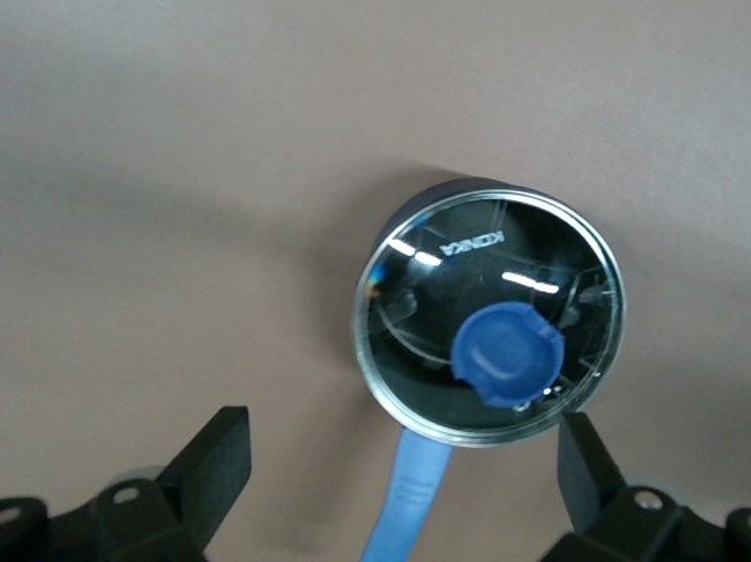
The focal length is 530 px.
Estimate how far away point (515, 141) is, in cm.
38.8
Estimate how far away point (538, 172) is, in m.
0.395
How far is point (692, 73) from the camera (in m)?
0.389
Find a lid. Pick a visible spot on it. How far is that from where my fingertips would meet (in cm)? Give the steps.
Where the fingertips would meet: at (405, 441), depth ≈ 16.4 cm
Lid: at (502, 352), depth ≈ 28.9 cm
Forward = object depth − fingertip depth = 28.9 − 16.4 = 12.5 cm
Right of the fingertips ≈ 4.6 cm
Down from the fingertips ≈ -0.2 cm
Total distance = √(forward² + right² + down²) = √(12.5² + 4.6² + (-0.2)²) = 13.3 cm
